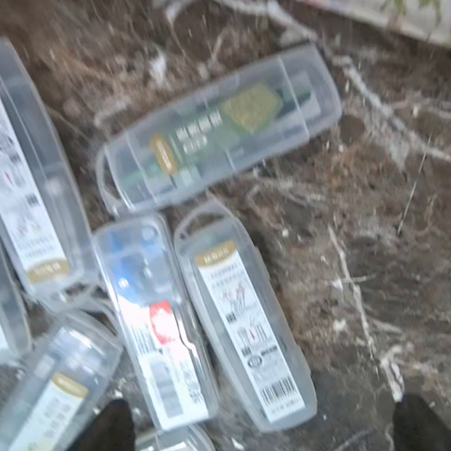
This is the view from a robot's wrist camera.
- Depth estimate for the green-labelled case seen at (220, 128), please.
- Approximately 21 centimetres
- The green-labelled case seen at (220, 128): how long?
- Approximately 14 centimetres
